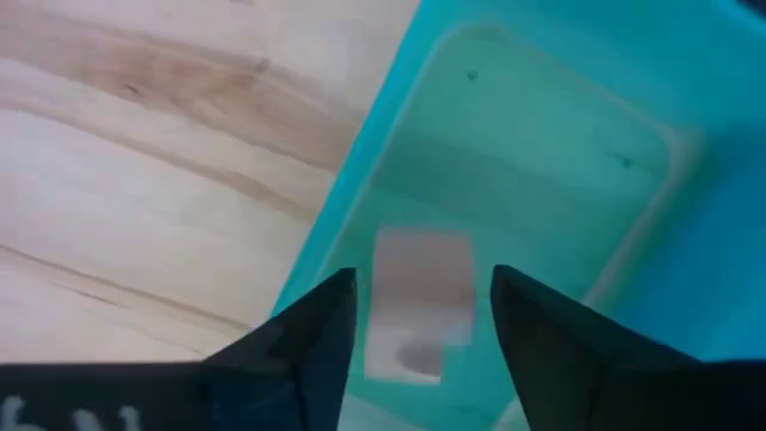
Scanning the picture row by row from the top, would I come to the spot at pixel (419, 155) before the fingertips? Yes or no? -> Yes
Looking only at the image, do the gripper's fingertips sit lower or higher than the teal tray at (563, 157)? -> Lower
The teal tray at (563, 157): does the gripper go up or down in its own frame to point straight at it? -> Up
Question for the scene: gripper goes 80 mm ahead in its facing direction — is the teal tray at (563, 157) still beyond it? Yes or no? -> No
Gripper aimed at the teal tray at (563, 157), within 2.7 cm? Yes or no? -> No
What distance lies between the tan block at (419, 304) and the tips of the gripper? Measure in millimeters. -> 7 mm
